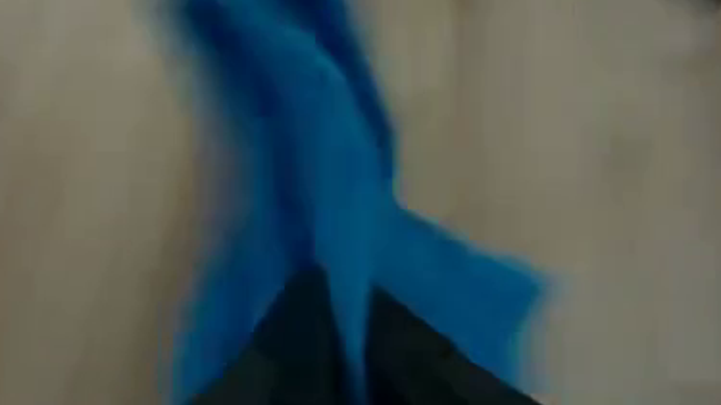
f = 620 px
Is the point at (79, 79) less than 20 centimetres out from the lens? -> No
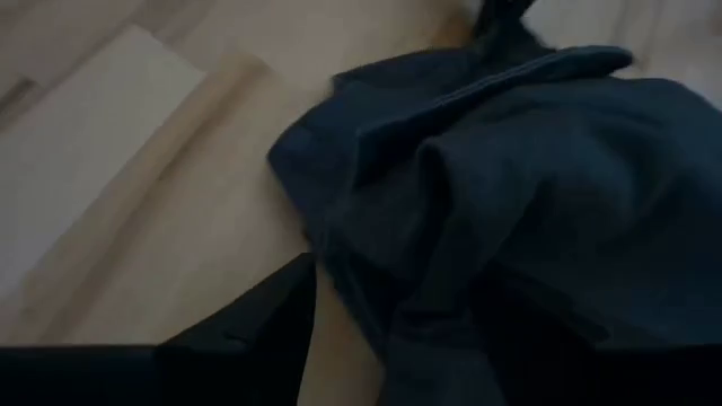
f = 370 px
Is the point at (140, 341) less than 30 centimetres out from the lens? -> Yes
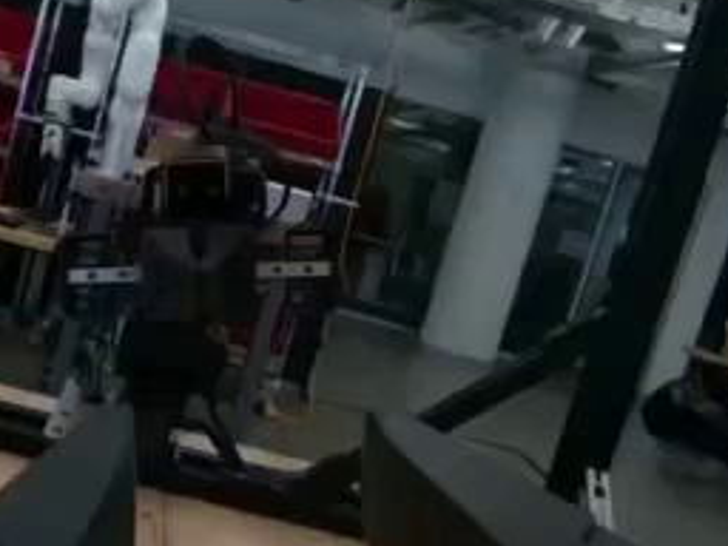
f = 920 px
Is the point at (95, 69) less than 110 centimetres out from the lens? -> No
